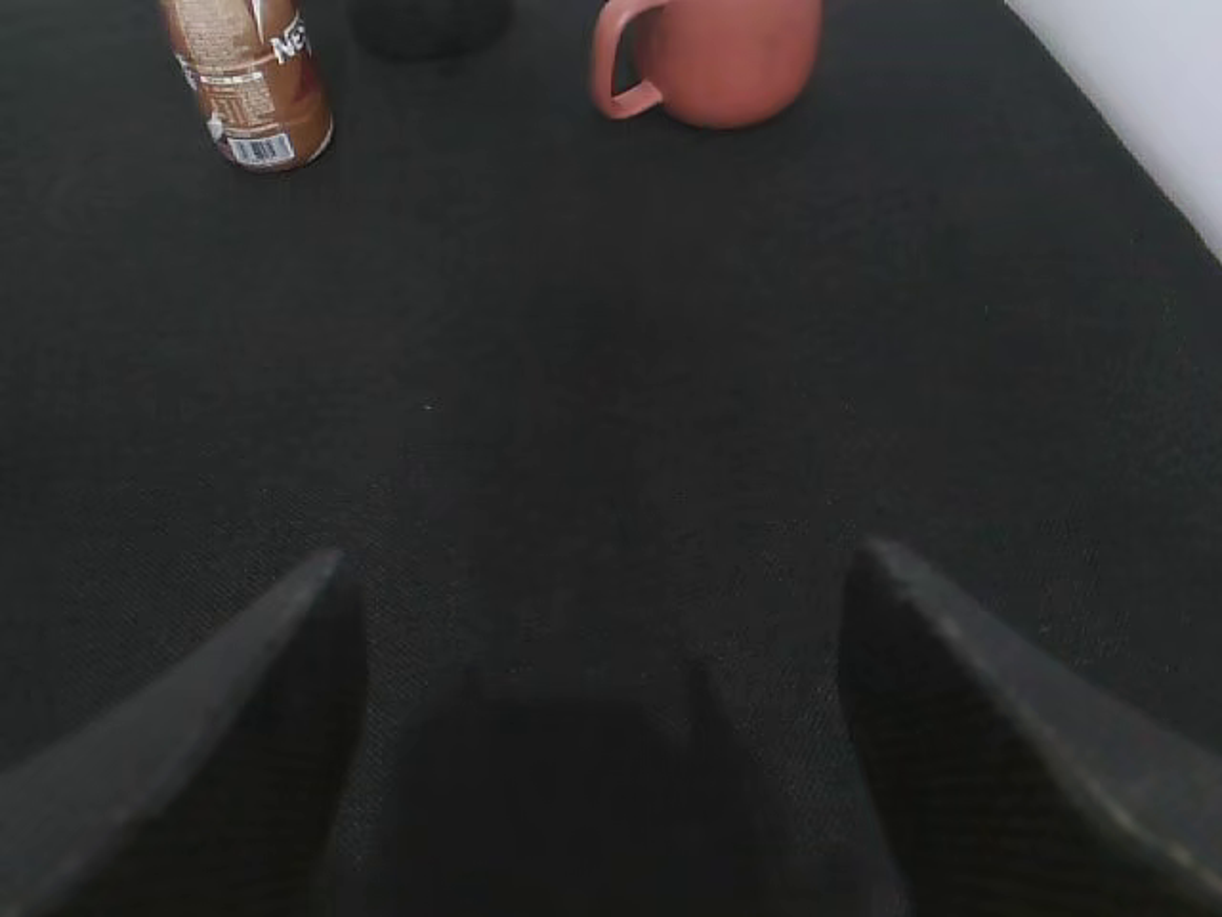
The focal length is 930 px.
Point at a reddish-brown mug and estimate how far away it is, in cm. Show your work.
Pixel: (709, 52)
Opposite edges: (592, 64), (812, 64)
Size in the image = 812 - 592 = 220 px
True size ~ 9.1 cm
Distance = focal length * true size / size in the image = 930 * 9.1 / 220 = 38.5 cm
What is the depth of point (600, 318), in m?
0.35
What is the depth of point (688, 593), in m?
0.28
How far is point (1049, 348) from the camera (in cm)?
32.8
